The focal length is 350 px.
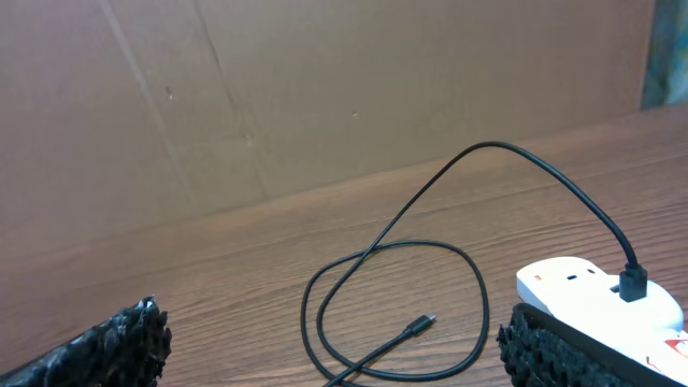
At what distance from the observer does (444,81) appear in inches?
22.47

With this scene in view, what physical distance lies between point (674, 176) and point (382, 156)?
388 millimetres

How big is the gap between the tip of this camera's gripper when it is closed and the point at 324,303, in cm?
28.6

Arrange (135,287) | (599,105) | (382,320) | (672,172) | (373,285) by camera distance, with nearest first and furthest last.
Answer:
(382,320)
(373,285)
(672,172)
(135,287)
(599,105)

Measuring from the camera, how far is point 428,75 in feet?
1.860

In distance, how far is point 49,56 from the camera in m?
0.560

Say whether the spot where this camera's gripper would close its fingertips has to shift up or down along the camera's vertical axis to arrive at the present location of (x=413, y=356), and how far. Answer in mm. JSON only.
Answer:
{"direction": "down", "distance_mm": 101}

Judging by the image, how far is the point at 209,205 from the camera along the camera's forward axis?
26.27 inches

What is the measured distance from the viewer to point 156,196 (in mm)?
659

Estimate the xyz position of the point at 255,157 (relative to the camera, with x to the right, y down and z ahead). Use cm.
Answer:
(-15.4, -6.2, 62.7)

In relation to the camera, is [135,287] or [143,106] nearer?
[135,287]

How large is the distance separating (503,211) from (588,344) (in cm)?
39.3

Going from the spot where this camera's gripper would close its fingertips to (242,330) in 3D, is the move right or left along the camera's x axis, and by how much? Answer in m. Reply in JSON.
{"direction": "left", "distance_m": 0.104}

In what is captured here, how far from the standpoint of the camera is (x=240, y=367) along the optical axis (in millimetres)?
326

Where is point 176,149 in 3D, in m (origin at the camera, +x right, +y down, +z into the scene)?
(-0.294, -0.075, 0.622)

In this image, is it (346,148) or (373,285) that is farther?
(346,148)

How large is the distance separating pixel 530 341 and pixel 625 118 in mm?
657

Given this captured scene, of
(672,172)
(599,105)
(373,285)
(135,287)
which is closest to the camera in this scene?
(373,285)

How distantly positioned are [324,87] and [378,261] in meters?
0.313

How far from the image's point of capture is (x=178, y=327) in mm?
400

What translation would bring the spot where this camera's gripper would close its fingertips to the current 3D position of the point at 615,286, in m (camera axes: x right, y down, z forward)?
(0.179, 0.027, 0.130)

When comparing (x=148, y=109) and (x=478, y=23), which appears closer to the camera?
(x=478, y=23)

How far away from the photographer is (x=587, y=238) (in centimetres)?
35.3

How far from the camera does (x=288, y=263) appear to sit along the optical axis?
1.489 ft

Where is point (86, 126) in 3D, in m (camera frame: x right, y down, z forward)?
(-0.446, -0.115, 0.605)

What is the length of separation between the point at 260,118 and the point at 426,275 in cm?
38.9

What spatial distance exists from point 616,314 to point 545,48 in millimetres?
478
